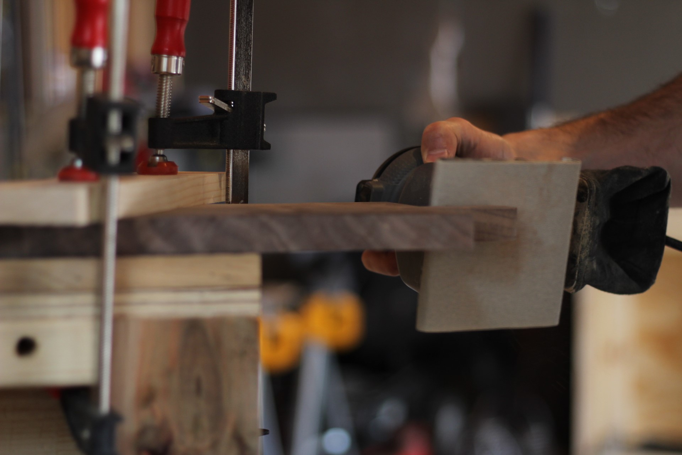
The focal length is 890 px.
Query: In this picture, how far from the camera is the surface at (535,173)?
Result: 0.584 metres.
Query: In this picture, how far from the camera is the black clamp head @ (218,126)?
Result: 0.676 metres.
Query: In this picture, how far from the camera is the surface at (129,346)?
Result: 0.523 metres.
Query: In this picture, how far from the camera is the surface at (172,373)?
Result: 0.528 metres.
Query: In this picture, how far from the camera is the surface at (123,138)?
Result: 0.499 metres.
